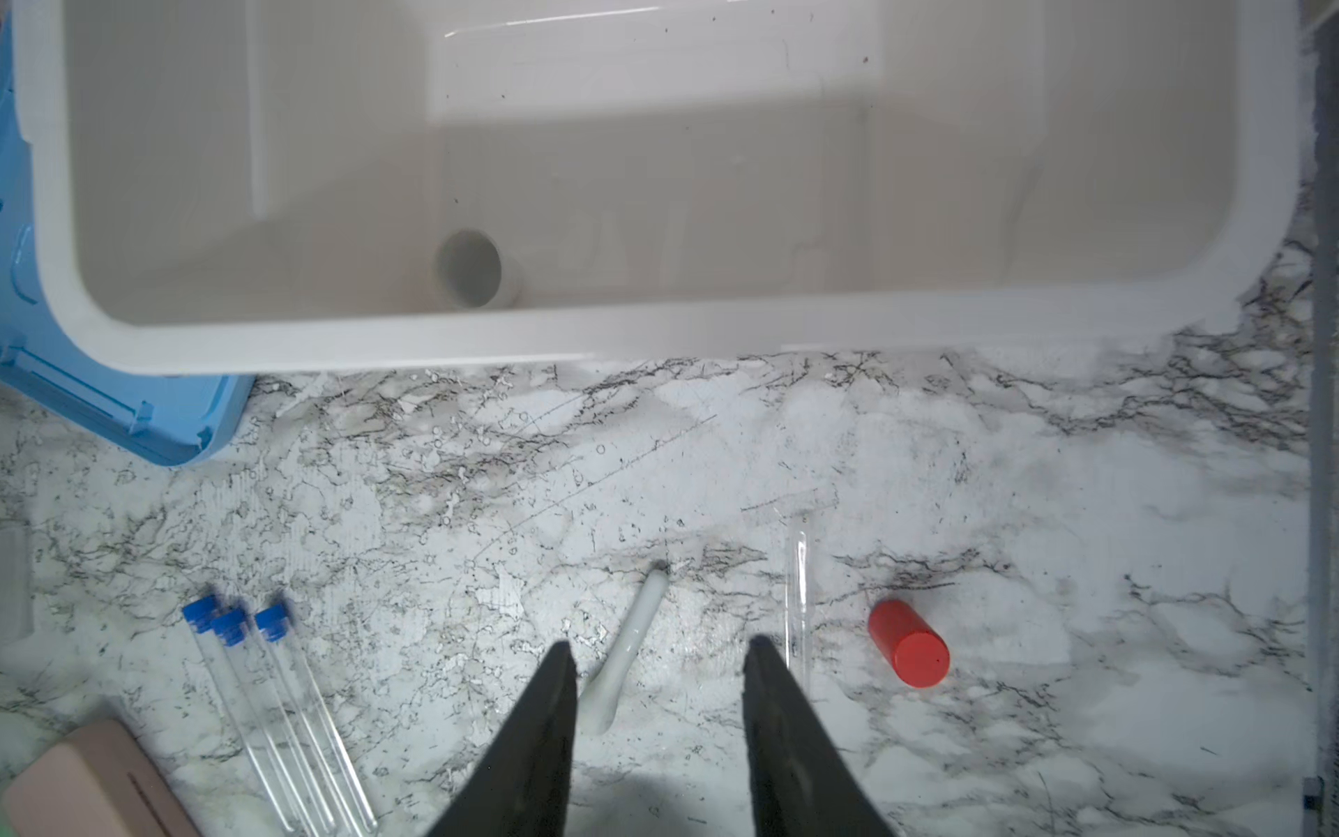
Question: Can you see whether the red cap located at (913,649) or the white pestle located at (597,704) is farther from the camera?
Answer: the white pestle

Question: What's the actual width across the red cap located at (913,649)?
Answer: about 27 mm

